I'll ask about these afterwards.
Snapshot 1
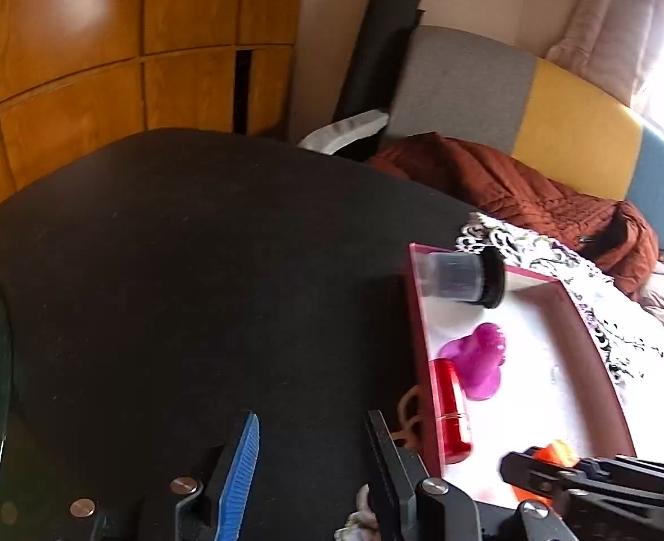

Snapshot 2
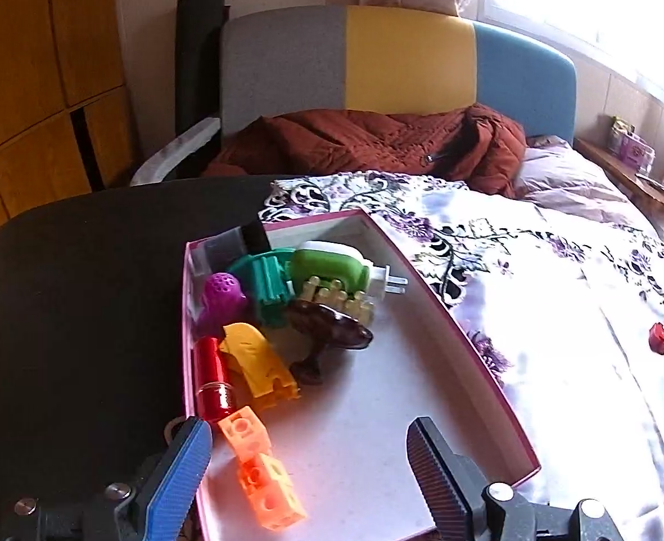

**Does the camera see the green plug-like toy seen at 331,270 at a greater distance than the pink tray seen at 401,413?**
yep

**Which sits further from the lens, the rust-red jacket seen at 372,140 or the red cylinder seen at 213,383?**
rust-red jacket

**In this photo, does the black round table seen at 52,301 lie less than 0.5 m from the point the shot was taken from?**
yep

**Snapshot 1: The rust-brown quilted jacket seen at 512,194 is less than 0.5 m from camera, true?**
nope

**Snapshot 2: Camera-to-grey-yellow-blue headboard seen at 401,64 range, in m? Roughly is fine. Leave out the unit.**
0.86

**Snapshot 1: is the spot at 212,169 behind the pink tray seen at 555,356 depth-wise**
yep

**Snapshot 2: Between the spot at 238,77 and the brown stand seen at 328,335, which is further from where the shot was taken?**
spot at 238,77

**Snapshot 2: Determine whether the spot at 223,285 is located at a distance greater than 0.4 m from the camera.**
nope

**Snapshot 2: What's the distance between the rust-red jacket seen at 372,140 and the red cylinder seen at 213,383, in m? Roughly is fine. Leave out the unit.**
0.70

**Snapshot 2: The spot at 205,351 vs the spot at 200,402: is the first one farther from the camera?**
yep

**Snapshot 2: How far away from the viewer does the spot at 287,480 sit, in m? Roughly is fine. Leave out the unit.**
0.16

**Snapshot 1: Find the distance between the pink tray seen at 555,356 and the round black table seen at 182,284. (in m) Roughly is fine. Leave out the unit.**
0.35

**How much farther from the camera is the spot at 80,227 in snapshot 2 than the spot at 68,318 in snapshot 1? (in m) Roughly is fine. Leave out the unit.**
0.21

